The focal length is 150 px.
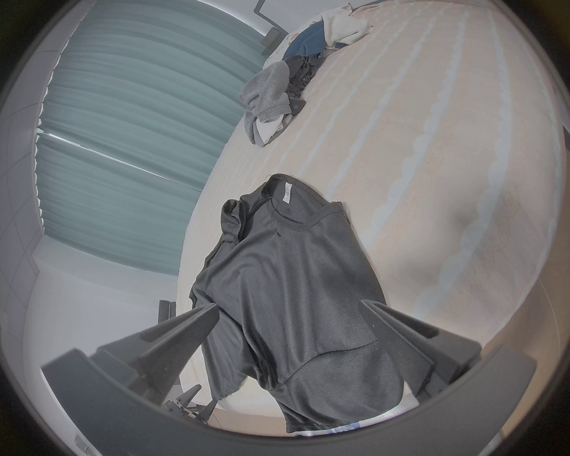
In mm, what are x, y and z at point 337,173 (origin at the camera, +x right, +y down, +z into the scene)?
(67, -69, 182)

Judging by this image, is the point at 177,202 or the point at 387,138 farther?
the point at 177,202

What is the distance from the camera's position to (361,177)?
0.15 metres

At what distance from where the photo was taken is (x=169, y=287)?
1996 mm

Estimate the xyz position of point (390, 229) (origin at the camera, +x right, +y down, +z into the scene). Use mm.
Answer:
(93, 1, 120)

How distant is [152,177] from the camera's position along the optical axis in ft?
4.09

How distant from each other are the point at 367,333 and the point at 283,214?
188 mm

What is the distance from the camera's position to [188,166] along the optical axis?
1.36 meters

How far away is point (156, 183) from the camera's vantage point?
4.283 feet

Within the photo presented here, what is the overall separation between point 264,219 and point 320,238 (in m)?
0.13

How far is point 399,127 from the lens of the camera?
0.13 metres

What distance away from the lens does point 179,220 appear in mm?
1674

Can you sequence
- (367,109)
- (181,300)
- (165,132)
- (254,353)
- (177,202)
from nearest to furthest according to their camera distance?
1. (367,109)
2. (254,353)
3. (181,300)
4. (165,132)
5. (177,202)

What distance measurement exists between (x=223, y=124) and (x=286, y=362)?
1.69 meters

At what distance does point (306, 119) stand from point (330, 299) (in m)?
0.32

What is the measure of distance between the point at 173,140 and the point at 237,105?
689 millimetres

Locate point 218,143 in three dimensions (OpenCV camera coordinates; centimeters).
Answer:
(-65.8, -83.6, 133.5)

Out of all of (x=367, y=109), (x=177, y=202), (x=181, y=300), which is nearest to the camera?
(x=367, y=109)

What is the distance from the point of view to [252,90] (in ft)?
1.06

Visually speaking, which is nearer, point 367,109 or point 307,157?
point 367,109

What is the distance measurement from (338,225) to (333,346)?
0.12 m

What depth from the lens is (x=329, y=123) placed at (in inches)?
8.62
